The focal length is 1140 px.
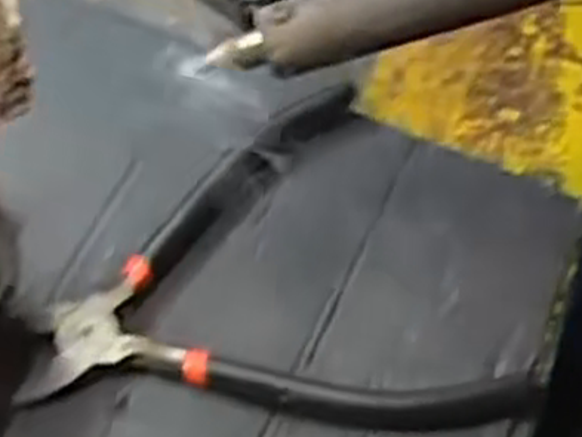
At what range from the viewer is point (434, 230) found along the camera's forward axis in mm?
387

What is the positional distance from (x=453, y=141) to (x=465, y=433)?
0.114 m

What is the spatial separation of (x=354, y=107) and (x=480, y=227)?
0.066 metres

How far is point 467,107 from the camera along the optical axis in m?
0.415

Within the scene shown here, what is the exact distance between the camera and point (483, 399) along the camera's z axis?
1.111 ft

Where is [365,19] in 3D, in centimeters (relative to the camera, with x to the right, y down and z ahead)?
(1.9, -5.2, 29.8)

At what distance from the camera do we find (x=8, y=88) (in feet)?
1.083

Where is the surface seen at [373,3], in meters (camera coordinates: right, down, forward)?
(0.022, -0.056, 0.297)

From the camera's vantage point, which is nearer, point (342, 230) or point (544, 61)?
point (342, 230)

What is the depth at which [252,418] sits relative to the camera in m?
0.343

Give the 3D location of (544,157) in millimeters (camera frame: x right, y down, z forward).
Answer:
(90, -22, 403)

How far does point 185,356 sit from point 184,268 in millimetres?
35

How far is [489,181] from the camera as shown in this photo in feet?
1.298

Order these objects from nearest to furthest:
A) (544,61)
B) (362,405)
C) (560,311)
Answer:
(362,405), (560,311), (544,61)

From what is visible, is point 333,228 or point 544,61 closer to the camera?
point 333,228

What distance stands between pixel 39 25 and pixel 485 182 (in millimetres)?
187

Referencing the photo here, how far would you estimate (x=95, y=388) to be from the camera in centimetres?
34.1

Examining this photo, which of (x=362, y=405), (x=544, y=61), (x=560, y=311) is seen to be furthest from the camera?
(x=544, y=61)

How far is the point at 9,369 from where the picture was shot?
0.338 meters

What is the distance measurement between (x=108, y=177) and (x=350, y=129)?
0.448ft

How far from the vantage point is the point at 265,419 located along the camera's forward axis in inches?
13.51

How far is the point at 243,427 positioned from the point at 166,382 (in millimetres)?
27

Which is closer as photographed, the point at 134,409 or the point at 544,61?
the point at 134,409
